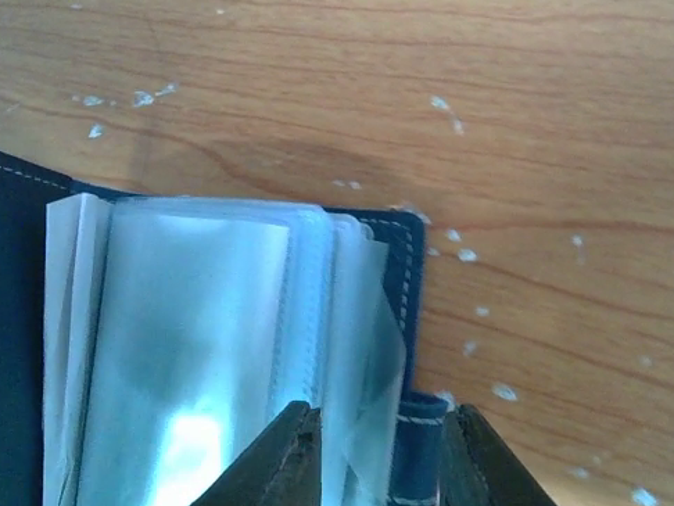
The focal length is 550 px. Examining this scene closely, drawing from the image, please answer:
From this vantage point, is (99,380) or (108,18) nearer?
(99,380)

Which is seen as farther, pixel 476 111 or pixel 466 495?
pixel 476 111

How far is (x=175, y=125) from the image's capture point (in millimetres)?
148

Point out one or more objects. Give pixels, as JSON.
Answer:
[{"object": "clear sleeves", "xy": [212, 370]}]

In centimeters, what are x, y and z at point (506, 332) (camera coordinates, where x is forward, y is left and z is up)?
(11.9, -3.8, -1.8)

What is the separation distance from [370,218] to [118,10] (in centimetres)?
9.8

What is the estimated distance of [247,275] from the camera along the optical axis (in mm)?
109

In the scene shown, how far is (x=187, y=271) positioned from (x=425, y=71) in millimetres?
71

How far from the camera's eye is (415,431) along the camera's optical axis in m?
0.117

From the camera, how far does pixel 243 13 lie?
0.144 metres

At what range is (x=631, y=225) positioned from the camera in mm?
112

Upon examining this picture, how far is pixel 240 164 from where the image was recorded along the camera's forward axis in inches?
5.58

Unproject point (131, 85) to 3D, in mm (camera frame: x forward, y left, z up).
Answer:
(154, 57, 47)

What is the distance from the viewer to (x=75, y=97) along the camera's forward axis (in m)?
0.159

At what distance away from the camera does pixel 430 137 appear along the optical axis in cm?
12.7

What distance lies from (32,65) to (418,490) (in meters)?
0.158

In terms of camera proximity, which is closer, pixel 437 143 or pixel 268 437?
pixel 268 437

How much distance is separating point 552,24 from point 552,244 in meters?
0.051
